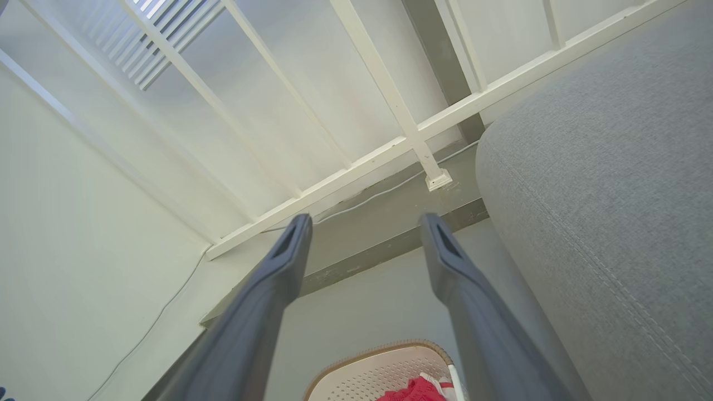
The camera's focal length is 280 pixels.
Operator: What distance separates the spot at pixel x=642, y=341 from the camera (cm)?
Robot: 17.0 cm
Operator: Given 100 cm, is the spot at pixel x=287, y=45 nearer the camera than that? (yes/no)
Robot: yes
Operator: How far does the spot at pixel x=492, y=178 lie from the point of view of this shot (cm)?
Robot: 38.3 cm
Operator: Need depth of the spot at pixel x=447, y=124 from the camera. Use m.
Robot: 0.698 m
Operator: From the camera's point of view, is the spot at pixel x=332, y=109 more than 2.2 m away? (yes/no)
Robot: no
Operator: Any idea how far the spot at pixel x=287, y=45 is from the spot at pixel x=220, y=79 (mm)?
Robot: 252 mm
